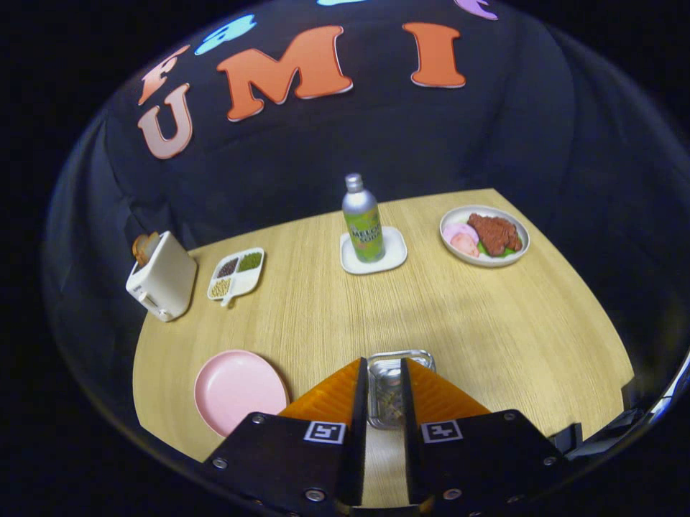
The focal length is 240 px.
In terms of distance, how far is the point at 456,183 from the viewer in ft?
2.134

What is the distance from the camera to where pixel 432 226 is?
505mm

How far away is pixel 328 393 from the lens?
97 millimetres

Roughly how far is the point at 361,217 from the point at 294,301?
221mm

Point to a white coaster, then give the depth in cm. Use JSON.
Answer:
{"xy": [389, 260], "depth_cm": 45.5}

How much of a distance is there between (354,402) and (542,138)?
91.0 centimetres

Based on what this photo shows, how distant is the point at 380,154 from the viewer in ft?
1.957

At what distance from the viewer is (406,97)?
18.21 inches

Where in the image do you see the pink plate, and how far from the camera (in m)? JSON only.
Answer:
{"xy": [238, 388], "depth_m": 0.314}

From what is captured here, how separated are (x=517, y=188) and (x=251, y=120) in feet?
2.922

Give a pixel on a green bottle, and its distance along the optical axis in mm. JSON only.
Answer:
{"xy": [362, 219], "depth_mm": 389}

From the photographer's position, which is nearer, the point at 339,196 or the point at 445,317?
the point at 445,317

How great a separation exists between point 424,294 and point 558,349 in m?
0.257

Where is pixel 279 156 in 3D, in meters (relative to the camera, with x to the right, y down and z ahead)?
(-0.200, -0.336, 0.609)

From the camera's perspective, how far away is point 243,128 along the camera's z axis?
53.2 cm

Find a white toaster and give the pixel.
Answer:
[162, 280]

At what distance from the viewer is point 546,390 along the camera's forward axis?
0.180m

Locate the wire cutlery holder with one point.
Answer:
(415, 354)

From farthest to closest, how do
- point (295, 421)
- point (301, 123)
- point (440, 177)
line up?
point (440, 177)
point (301, 123)
point (295, 421)

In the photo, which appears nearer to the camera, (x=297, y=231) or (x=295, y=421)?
(x=295, y=421)

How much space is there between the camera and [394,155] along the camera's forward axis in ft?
1.962

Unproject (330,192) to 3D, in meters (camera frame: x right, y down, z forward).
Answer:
(-0.048, -0.230, 0.697)
